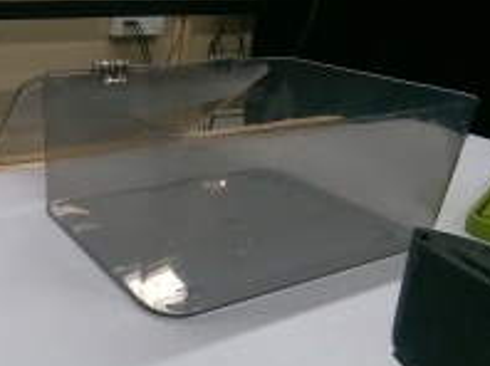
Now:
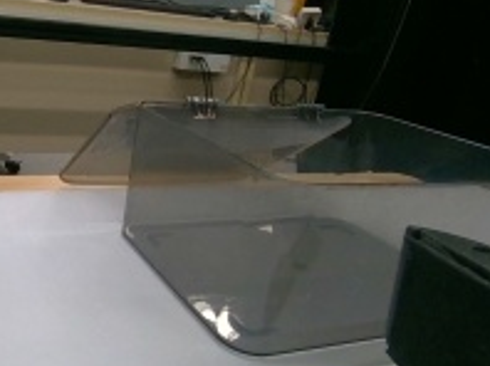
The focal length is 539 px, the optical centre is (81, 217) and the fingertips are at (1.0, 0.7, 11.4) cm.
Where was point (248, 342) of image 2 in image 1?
[174, 305]
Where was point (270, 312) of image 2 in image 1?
[190, 272]
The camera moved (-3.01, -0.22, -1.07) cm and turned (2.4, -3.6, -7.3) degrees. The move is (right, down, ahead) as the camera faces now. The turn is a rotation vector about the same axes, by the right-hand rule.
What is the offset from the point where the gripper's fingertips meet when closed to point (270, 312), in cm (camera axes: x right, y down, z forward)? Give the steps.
Same point in image 1: (190, 272)
Lens distortion: small
With the camera's turn undone = (190, 272) rotated by (-2.4, 3.6, 7.3) degrees = (217, 312)
Shift in x = 217 - 270 = -53 px
Pixels from centre = 217 - 81 = 136 px
Depth = (focal length × move right - pixels from centre × move ahead) / shift = (539 × (-3.01) - 136 × (-1.07)) / (-53) = (-1622.39 - (-145.52)) / (-53) = -1476.87 / (-53) = 27.9 cm
Right of the camera = (x - centre x) × depth / focal length = (270 - 81) × 27.9 / 539 = 9.8 cm
Down from the camera = (y - centre y) × depth / focal length = (312 - 217) × 27.9 / 539 = 4.9 cm
From the fingertips = (right, down, depth) - fingertips = (9.8, 4.9, 27.9) - (1.0, 0.7, 11.4) = (8.8, 4.2, 16.5) cm
Between the fingers? no
